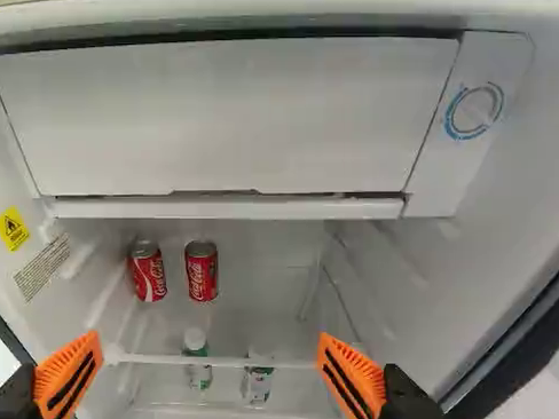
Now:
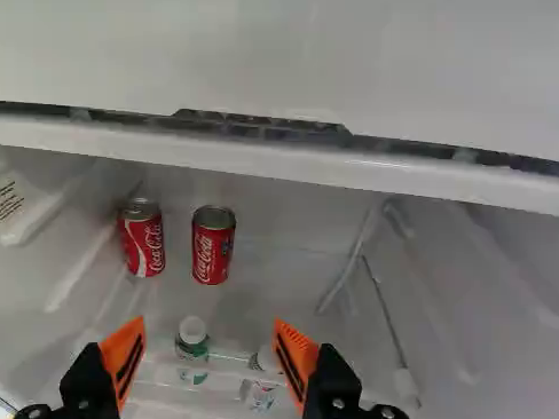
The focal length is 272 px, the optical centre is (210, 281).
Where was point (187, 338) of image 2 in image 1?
[191, 345]
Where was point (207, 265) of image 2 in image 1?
[200, 285]
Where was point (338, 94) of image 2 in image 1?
[251, 176]
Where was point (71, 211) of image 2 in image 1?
[97, 255]
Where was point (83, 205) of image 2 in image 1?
[105, 250]
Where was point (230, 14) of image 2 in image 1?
[193, 149]
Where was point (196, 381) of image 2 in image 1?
[202, 386]
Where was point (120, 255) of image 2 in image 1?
[132, 286]
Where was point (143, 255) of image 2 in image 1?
[149, 284]
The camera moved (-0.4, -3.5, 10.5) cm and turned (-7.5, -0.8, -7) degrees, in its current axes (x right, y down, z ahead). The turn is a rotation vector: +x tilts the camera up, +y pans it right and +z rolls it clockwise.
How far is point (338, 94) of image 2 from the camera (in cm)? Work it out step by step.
Same point in image 1: (251, 176)
Lens distortion: small
Without the rotation = (251, 176) rotated by (7.5, 0.8, 7) degrees = (273, 139)
Parallax in x = 273 - 338 = -65 px
Pixels from centre = 273 - 210 = 63 px
Depth = (focal length · move right - pixels from centre · move ahead) / parallax = (272 · (-0.4) - 63 · 10.5) / (-65) = (-108.8 - 661.5) / (-65) = -770.3 / (-65) = 11.9 cm
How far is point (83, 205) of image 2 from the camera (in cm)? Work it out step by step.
Same point in image 1: (105, 250)
Lens distortion: small
Without the rotation = (105, 250) rotated by (7.5, 0.8, 7) degrees = (113, 201)
Parallax in x = 113 - 83 = 30 px
Pixels from centre = 113 - 210 = -97 px
Depth = (focal length · move right - pixels from centre · move ahead) / parallax = (272 · (-0.4) - (-97) · 10.5) / 30 = (-108.8 - (-1018.5)) / 30 = 909.7 / 30 = 30.3 cm
